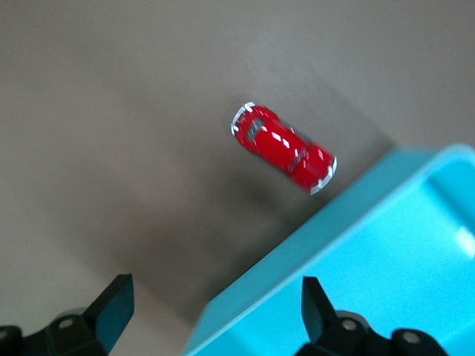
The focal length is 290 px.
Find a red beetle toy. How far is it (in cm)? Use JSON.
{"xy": [257, 129], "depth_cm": 29.3}
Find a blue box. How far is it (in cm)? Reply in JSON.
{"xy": [388, 250], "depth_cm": 32.8}
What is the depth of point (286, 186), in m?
0.326
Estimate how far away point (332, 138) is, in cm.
30.9
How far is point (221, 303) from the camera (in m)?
0.308
